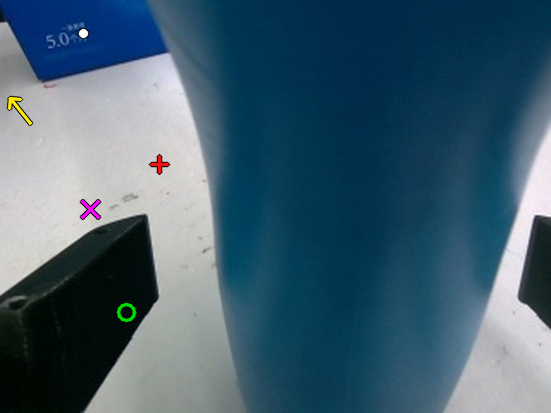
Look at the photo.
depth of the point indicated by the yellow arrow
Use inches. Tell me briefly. Close to 12.7 in.
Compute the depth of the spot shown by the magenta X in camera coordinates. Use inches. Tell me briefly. About 8.5 in from the camera.
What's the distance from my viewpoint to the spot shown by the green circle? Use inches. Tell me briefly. Estimated at 3.3 in.
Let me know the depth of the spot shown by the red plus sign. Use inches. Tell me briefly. Its depth is about 9.5 in.
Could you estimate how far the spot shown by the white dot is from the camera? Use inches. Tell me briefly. Close to 13.1 in.
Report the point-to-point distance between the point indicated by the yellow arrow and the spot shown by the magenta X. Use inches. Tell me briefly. Around 7.1 in.
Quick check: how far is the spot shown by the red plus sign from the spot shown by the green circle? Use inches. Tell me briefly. 6.7 in or so.
